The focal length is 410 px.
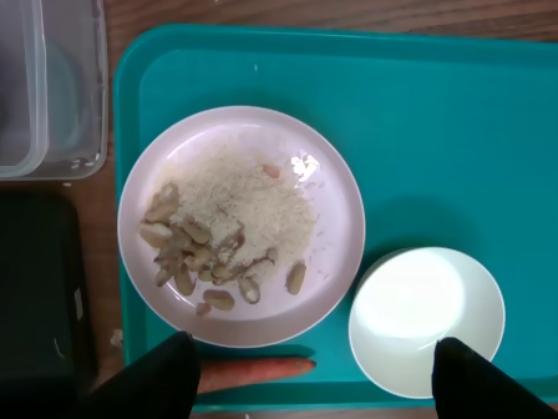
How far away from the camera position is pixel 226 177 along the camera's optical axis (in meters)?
0.317

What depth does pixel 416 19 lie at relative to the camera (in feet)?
1.015

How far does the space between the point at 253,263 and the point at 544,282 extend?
25.4 centimetres

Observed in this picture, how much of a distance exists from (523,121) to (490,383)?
0.317 m

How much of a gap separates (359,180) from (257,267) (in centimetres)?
10.8

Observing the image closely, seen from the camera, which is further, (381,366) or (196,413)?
(196,413)

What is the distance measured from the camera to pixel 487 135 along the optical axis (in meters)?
0.317

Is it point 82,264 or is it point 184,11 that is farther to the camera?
point 82,264

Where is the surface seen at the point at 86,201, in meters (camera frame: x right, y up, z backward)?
(-0.151, 0.006, -0.333)

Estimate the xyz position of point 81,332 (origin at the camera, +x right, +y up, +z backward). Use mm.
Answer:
(-152, -95, -328)

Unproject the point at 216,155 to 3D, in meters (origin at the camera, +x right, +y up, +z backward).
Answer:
(-0.047, 0.042, -0.318)

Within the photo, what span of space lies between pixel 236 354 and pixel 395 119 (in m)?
0.234

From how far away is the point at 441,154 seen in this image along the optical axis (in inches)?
12.60

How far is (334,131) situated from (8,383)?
0.337 meters

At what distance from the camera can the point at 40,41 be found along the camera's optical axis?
0.722ft

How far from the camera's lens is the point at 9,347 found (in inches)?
13.67

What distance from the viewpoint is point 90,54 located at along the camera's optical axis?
0.316m

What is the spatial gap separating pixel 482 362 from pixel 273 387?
301 mm

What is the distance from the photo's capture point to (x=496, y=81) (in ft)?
1.024

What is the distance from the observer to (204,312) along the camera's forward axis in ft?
1.088
